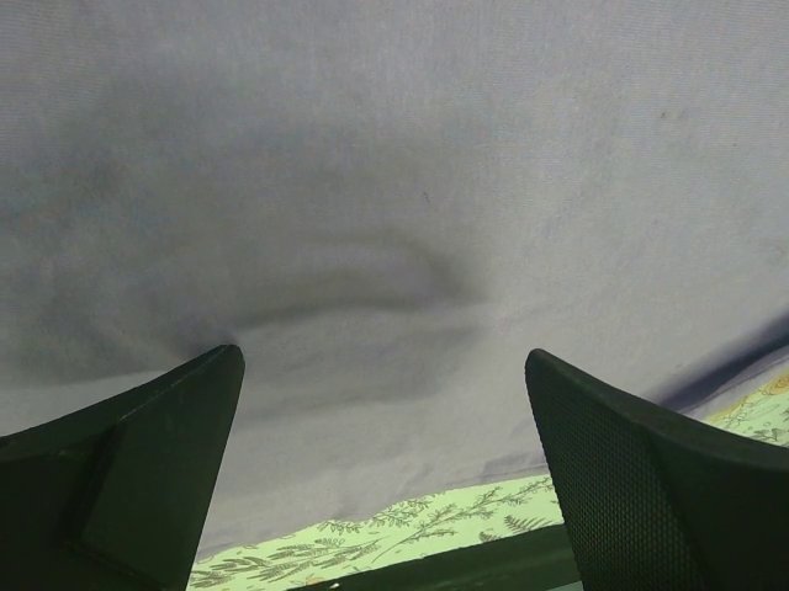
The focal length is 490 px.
the cloth near x=392, y=197 sideways distance from gripper - 0.3 cm to the right
